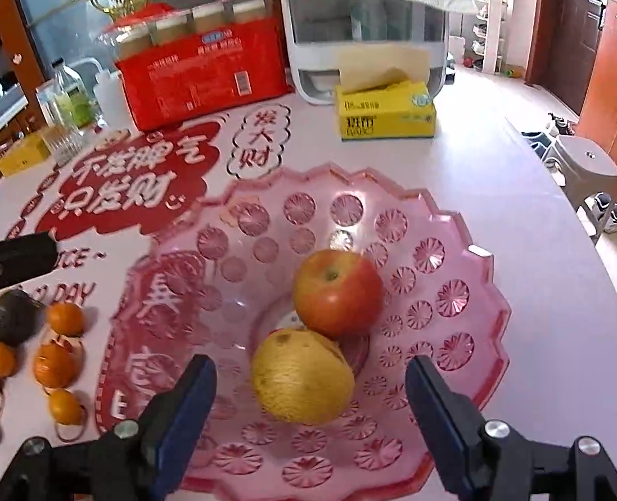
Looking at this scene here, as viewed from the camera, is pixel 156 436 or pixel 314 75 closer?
pixel 156 436

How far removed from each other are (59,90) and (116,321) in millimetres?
695

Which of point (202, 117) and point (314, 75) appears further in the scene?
point (202, 117)

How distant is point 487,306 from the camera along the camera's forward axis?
0.206 meters

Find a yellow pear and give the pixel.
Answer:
[302, 378]

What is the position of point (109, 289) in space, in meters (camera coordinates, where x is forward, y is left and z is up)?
(0.332, 0.220, -0.041)

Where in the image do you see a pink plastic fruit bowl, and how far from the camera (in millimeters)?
[433, 254], 260 millimeters

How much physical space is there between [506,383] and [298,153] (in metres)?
0.368

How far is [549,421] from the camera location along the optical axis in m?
0.198

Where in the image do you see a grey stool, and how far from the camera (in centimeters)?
(585, 170), 88.6 centimeters

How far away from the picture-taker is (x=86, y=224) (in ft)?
1.362

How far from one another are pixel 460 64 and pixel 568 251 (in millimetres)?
3063

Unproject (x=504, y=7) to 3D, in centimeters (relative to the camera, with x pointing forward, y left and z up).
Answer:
(206.7, -168.1, 214.7)

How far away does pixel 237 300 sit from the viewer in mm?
293

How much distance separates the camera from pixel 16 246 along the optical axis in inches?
4.03

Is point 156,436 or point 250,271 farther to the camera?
point 250,271

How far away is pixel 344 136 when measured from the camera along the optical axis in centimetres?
45.3

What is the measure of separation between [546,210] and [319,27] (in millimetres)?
403

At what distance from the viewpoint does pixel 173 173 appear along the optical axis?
0.461 metres

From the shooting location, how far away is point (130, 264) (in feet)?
1.156

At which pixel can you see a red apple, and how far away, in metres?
(338,293), 0.230 metres
